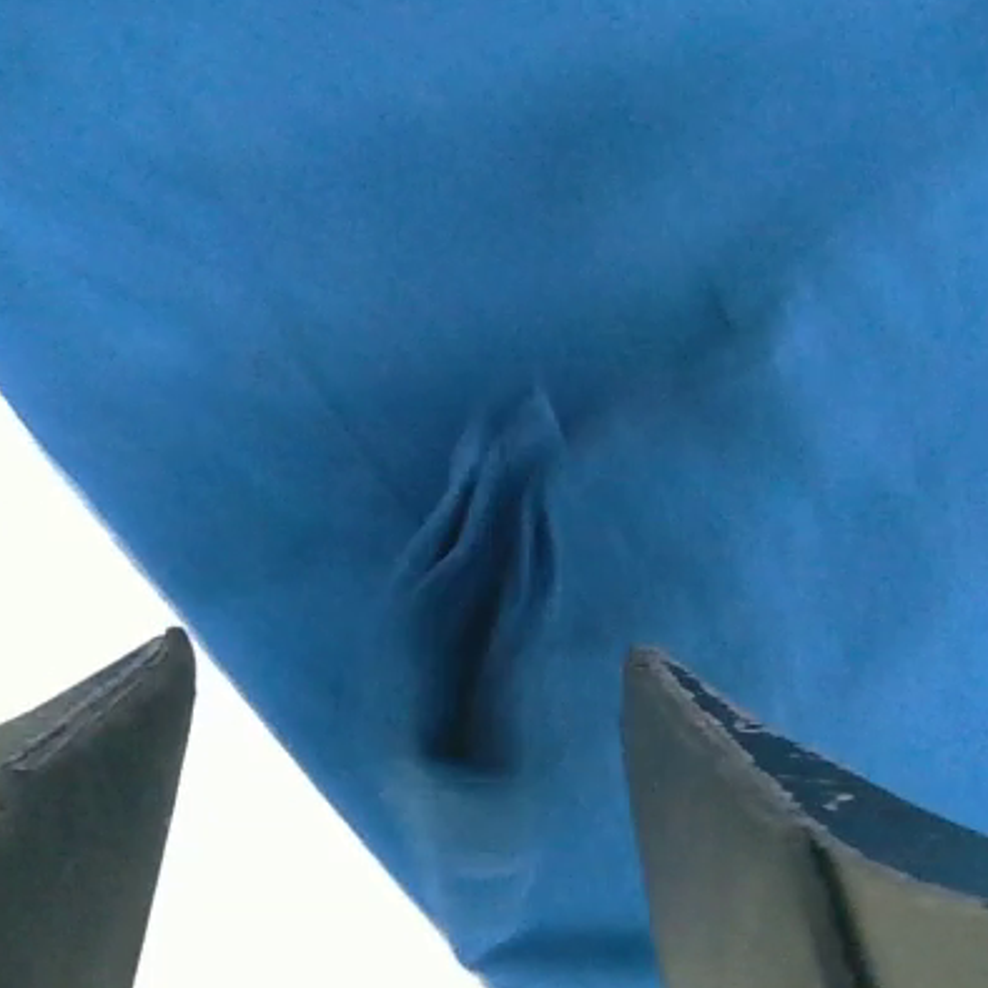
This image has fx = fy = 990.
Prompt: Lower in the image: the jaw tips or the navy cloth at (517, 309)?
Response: The jaw tips are lower in the image.

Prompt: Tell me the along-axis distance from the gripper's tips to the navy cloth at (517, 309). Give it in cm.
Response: Looks like 7.8 centimeters.

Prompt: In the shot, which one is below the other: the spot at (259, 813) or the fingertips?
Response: In the shot, the spot at (259, 813) is below the fingertips.

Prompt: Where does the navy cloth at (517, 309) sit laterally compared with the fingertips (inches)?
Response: Looks like 0.8 inches right.

